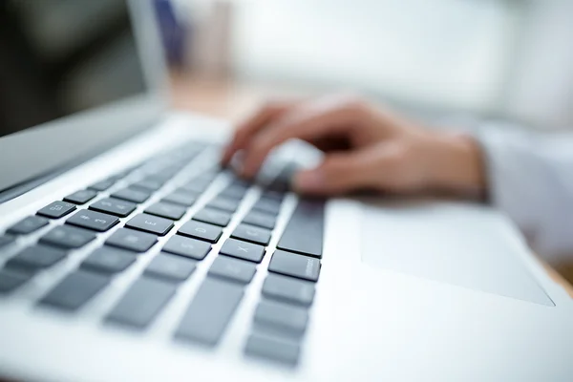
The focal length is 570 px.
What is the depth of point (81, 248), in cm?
19.4
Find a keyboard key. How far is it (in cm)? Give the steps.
Position in the image: (74, 290)
Edge pixels: (40, 304), (106, 276)
Size in the image = √((106 − 40)² + (304 − 276)²) = 72 px
Real size ≈ 2.2 cm
Distance = focal length × real size ÷ size in the image = 570 × 2.2 ÷ 72 = 17.4 cm
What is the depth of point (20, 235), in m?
0.194
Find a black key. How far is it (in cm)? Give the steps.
Position in the image: (141, 303)
Edge pixels: (112, 322), (173, 284)
Size in the image = √((173 − 112)² + (322 − 284)²) = 72 px
Real size ≈ 2.2 cm
Distance = focal length × real size ÷ size in the image = 570 × 2.2 ÷ 72 = 17.4 cm
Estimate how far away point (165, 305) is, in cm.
17.8
